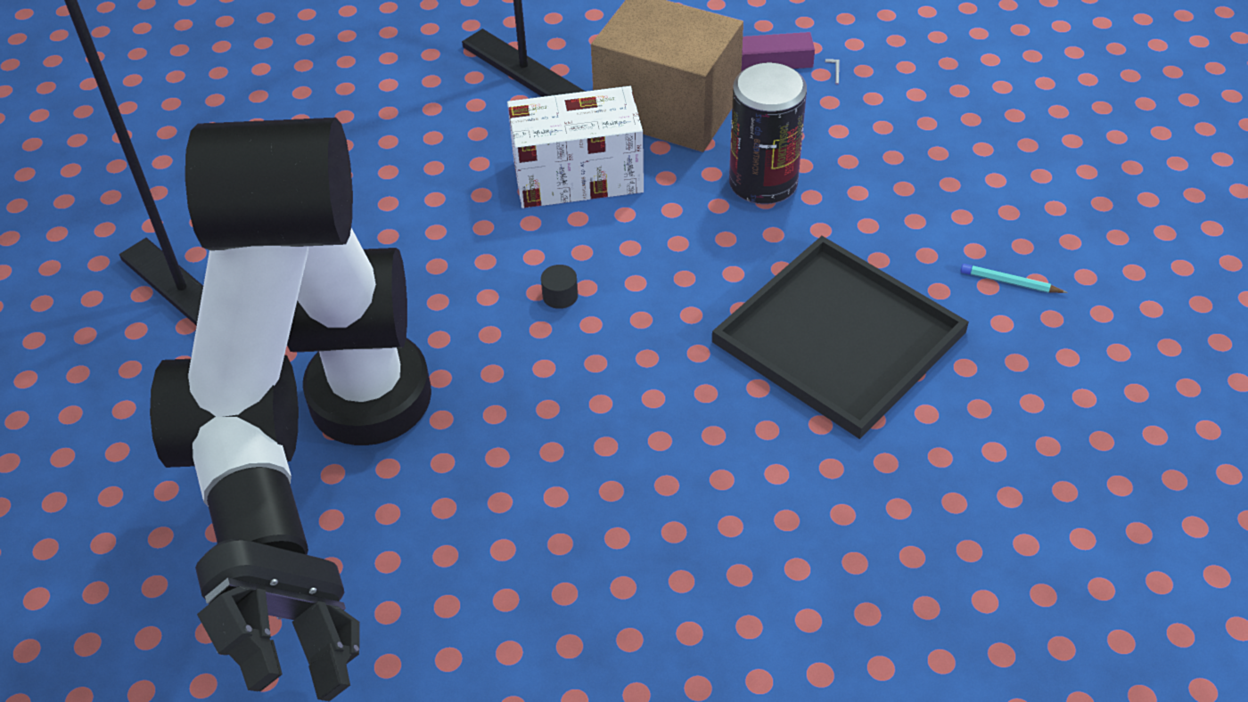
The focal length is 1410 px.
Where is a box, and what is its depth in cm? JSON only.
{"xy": [577, 146], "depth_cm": 129.6}
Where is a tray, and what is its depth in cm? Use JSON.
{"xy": [840, 335], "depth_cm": 122.8}
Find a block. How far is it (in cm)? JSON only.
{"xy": [778, 50], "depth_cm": 144.9}
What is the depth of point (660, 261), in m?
1.295
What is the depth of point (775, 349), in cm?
121.9
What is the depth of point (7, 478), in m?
1.154
